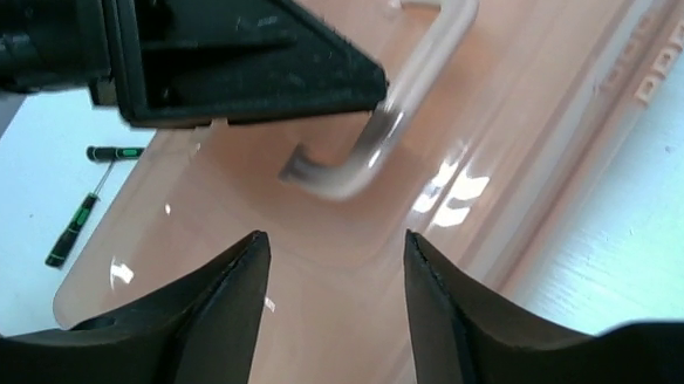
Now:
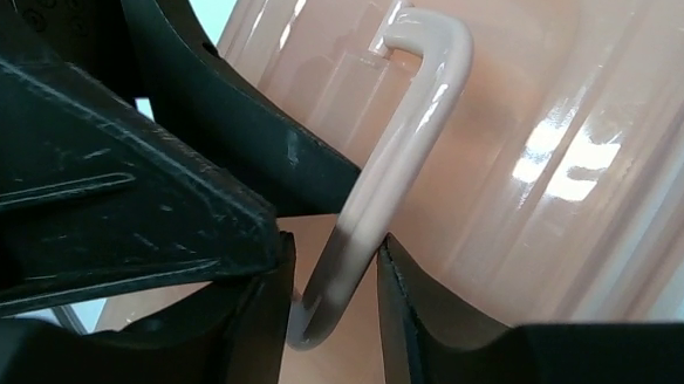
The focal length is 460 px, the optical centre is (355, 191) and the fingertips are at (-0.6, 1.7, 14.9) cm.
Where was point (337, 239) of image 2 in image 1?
[380, 118]
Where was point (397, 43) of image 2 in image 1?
[414, 0]
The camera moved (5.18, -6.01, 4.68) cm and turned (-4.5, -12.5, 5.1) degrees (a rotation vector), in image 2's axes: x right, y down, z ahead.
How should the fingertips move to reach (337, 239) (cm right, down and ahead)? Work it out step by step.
In image 1: (380, 118)
Lens distortion: small
Without the rotation = (380, 118) rotated by (4.5, 12.5, -5.1) degrees = (476, 70)
Parallax in y = 70 - 239 = -169 px
Pixels from centre = 70 - 191 = -121 px
Depth = (focal length * move down - pixels from centre * move ahead) / parallax = (460 * (-6.01) - (-121) * 4.68) / (-169) = (-2764.6 - (-566.28)) / (-169) = -2198.32 / (-169) = 13.0 cm
Right of the camera = (x - centre x) * depth / focal length = (337 - 355) * 13.0 / 460 = -0.5 cm
Down from the camera = (y - centre y) * depth / focal length = (239 - 191) * 13.0 / 460 = 1.4 cm
Offset = (right, down, depth) - fingertips = (-0.5, 1.4, 13.0) - (-0.6, 1.7, 14.9) = (0.1, -0.3, -1.9) cm
Would closing now pinch that exact spot? maybe
